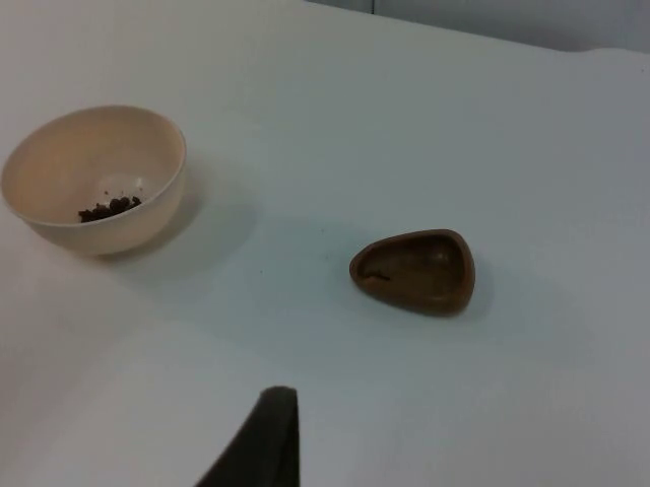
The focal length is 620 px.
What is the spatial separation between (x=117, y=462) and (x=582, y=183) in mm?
437

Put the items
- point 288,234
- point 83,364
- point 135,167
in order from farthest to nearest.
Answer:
1. point 135,167
2. point 288,234
3. point 83,364

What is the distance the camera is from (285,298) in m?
0.48

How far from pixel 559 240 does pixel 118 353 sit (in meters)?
0.35

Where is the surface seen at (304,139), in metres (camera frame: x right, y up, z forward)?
(-0.019, 0.120, 0.608)

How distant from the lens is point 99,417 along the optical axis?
1.386 feet

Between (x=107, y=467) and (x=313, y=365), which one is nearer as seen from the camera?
(x=107, y=467)

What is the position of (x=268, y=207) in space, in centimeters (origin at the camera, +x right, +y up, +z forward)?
(-4.9, 4.8, 54.7)

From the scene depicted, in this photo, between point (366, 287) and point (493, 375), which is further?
point (366, 287)

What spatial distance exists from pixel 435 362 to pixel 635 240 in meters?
0.20

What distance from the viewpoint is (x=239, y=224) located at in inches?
21.05

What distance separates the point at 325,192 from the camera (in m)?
0.56

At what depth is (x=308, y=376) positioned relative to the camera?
0.43 metres

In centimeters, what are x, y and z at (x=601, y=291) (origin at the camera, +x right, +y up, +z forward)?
(21.0, -2.3, 47.1)

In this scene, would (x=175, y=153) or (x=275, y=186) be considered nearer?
(x=175, y=153)

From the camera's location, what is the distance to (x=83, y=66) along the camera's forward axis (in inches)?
27.93

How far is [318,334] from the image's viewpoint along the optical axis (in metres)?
0.46

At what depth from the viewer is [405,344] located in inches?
17.64

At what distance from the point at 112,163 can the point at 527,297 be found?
37.5cm

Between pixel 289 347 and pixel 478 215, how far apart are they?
203mm

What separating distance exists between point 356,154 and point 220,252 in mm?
167

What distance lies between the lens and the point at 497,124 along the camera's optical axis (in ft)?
2.00

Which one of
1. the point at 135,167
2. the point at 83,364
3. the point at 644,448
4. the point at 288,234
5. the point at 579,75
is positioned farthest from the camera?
the point at 579,75
